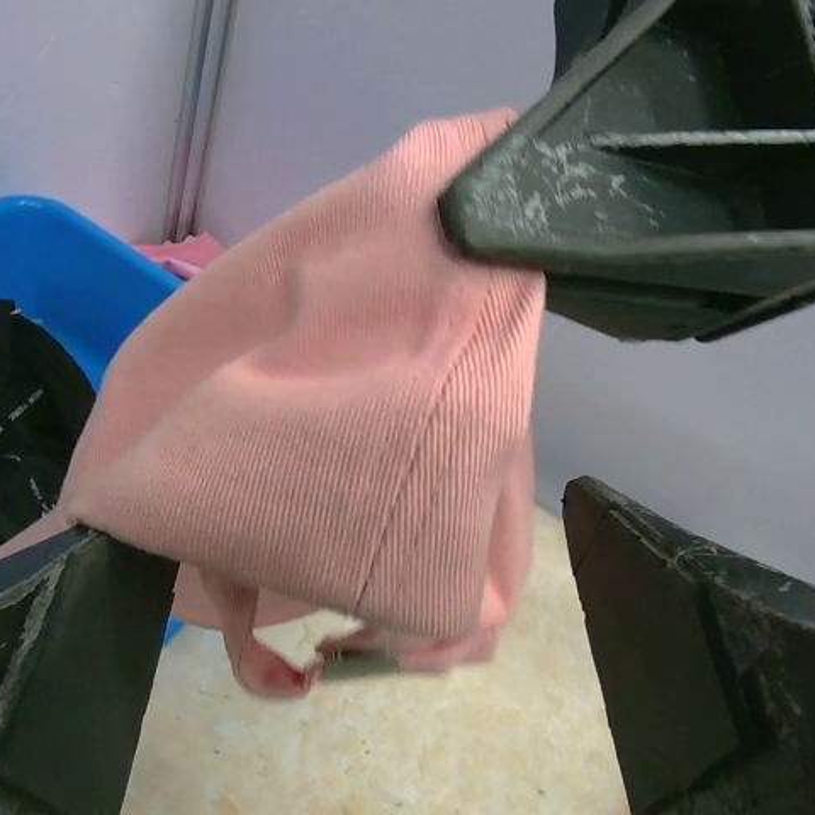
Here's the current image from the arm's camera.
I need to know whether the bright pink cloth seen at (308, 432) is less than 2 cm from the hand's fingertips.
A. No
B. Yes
A.
